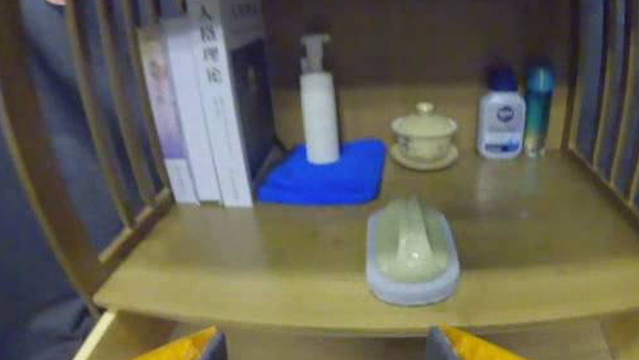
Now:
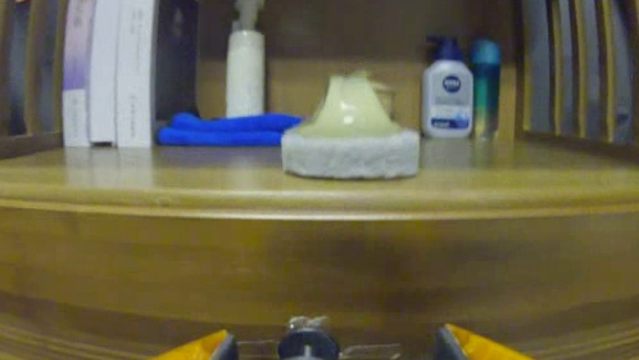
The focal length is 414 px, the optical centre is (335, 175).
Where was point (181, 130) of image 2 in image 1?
[275, 189]
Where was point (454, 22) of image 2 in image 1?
[512, 38]
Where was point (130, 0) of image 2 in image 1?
[207, 86]
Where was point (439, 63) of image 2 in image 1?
[494, 95]
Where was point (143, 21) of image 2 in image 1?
[225, 106]
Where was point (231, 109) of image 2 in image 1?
[310, 147]
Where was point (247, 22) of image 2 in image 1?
[314, 62]
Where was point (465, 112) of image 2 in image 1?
[516, 137]
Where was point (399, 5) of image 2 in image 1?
[459, 31]
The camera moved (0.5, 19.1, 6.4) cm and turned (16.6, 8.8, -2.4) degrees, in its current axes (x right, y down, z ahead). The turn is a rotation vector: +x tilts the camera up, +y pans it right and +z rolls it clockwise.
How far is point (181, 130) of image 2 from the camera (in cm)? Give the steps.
Same point in image 1: (275, 189)
Lens distortion: too large to triangulate
Depth by eye: about 36.1 cm
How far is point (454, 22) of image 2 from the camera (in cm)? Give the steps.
Same point in image 1: (512, 38)
Lens distortion: too large to triangulate
Depth by eye: about 48.6 cm
